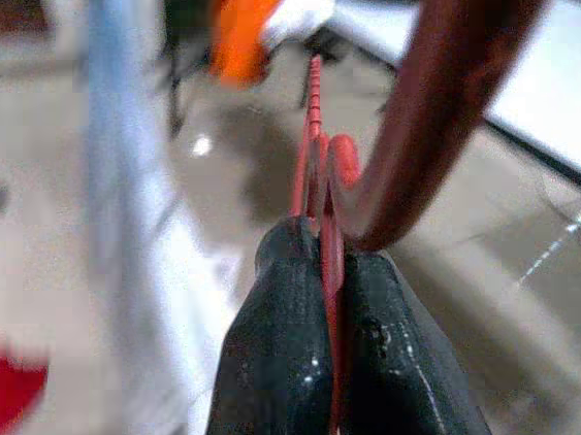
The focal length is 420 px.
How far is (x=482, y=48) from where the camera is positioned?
4.6 centimetres

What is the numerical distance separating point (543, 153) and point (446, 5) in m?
0.40

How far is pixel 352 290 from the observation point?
0.07 metres

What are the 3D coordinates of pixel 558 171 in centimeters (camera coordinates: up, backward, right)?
(4.2, -37.9, 24.3)

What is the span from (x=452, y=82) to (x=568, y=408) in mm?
1100

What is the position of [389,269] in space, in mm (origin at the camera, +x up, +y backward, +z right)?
(-9, -71, 17)

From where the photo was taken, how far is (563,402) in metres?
0.90

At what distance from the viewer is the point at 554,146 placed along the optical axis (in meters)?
0.39

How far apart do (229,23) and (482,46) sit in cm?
76.3

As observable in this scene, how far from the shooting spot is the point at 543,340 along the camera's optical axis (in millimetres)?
994

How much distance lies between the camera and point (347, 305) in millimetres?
67

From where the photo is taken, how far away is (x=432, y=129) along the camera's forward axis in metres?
0.05

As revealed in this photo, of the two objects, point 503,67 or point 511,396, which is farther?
point 511,396

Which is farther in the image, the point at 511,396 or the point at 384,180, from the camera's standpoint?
the point at 511,396

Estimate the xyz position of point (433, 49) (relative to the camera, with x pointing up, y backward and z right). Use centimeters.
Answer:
(1.9, -4.8, 1.7)

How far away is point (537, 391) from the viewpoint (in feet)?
3.00

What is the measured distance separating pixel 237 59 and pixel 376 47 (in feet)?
1.06

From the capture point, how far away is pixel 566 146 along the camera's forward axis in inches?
15.38

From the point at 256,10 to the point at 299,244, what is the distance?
27.80 inches

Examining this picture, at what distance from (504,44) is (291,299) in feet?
0.14
